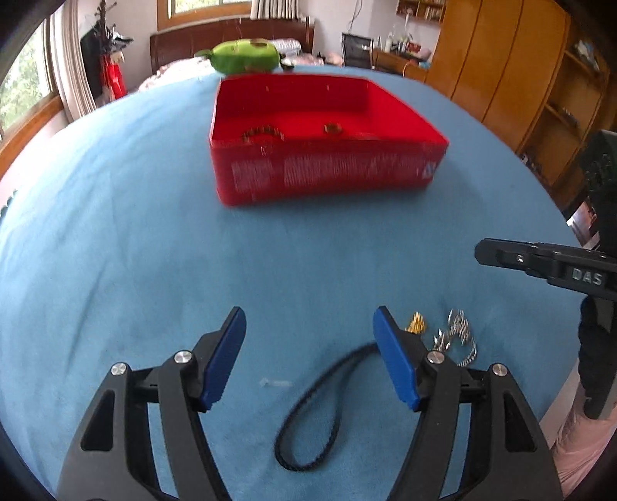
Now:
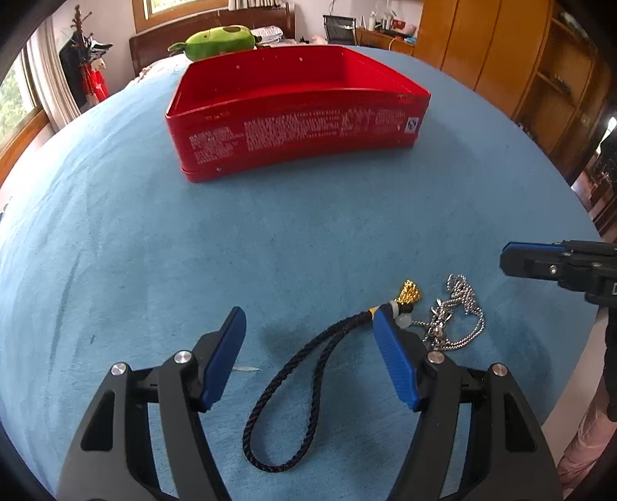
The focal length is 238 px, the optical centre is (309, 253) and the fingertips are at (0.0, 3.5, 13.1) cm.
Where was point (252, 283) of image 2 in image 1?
[285, 309]
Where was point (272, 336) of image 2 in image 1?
[304, 356]
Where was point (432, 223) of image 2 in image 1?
[440, 263]
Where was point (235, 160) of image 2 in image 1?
[270, 190]
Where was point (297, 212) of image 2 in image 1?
[325, 246]
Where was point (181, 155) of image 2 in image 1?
[219, 180]
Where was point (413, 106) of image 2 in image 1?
[433, 153]
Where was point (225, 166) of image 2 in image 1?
[260, 194]
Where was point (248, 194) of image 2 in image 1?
[282, 225]
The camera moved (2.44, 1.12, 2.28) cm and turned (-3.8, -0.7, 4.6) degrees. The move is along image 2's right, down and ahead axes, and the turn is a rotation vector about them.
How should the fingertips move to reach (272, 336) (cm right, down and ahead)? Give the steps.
In image 1: (304, 356)
Lens distortion: small
Without the rotation = (304, 356) rotated by (3.8, 0.7, -4.6) degrees = (314, 338)
Shift in x = 314 - 272 = 42 px
Pixels from centre = 314 - 309 = 5 px
Depth = (focal length * move right - pixels from centre * move ahead) / shift = (238 * 2.44 - 5 * 2.28) / 42 = (580.72 - 11.4) / 42 = 569.32 / 42 = 13.6 cm
Right of the camera: about -2.2 cm
Down from the camera: about 5.0 cm
Offset = (right, down, depth) - fingertips = (-2.2, 5.0, 13.6) - (0.0, 3.5, 13.1) = (-2.2, 1.5, 0.5) cm
Would the fingertips close on that exact spot? maybe
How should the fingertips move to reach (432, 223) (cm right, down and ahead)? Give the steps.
In image 1: (440, 263)
Lens distortion: too large to triangulate
Estimated depth: about 17.9 cm
Right of the camera: about 10.3 cm
Down from the camera: about -2.5 cm
Offset = (right, down, depth) - fingertips = (10.3, -2.5, 17.9) - (0.0, 3.5, 13.1) = (10.3, -6.0, 4.8) cm
Would the fingertips close on that exact spot? no
